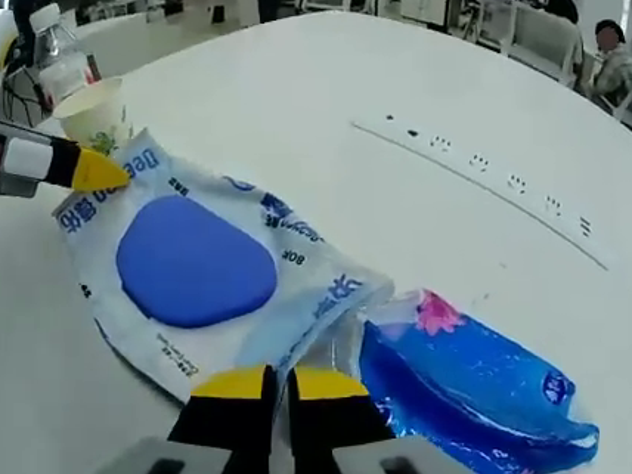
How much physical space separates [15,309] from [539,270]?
0.384 metres

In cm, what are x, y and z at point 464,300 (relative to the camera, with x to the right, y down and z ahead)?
(8.9, 3.7, 16.9)

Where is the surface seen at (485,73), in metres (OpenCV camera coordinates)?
(0.315, -0.289, 0.448)

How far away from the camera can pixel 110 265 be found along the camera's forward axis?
16.6 cm

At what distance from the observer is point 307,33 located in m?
0.549

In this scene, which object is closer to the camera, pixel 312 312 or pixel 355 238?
pixel 312 312

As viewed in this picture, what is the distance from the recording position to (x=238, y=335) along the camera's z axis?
0.144m

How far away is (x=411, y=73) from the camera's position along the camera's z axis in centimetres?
40.3

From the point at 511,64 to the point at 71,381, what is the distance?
2.838 feet

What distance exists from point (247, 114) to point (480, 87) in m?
0.353

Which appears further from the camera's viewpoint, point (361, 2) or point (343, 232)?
point (361, 2)

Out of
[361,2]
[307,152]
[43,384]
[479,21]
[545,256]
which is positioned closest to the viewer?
[43,384]

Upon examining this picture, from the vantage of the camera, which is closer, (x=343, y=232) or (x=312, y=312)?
(x=312, y=312)

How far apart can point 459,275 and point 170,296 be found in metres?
0.170

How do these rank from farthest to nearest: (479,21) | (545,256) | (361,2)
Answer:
(361,2) > (479,21) > (545,256)

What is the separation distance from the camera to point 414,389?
0.415 ft

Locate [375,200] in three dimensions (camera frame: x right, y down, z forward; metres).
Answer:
(0.043, -0.026, 0.221)

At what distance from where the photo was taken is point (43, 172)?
0.121m

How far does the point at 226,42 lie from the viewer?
20.59 inches

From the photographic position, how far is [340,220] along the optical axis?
208mm

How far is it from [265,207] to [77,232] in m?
0.141

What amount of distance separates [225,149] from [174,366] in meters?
0.194

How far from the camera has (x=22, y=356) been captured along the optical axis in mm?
124
